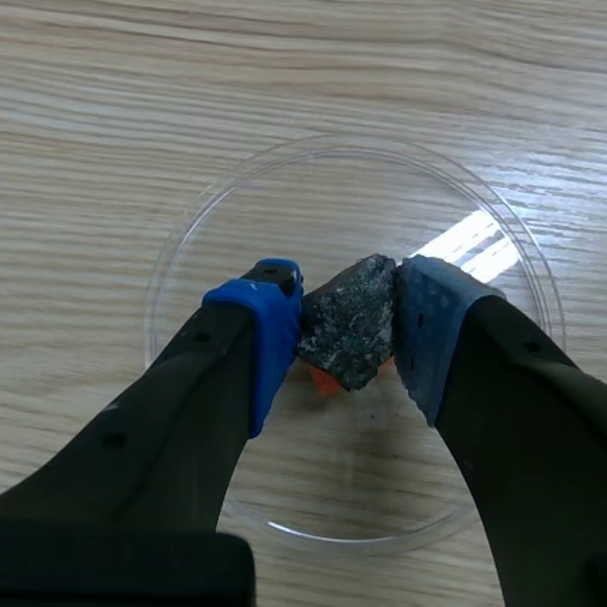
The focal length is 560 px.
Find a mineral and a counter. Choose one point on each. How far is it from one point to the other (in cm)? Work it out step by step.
Mineral: at (347, 329), depth ≈ 13.6 cm
Counter: at (0, 99), depth ≈ 15.0 cm
Difference in the image plane ≈ 11.1 cm
Depth difference = 15.0 - 13.6 = 1.4 cm
Total distance = sqrt(difference in the image plane^2 + depth difference^2) = sqrt(11.1^2 + 1.4^2) = 11.2 cm
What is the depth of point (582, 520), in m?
0.079
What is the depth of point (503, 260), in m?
0.138
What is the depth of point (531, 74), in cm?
15.0
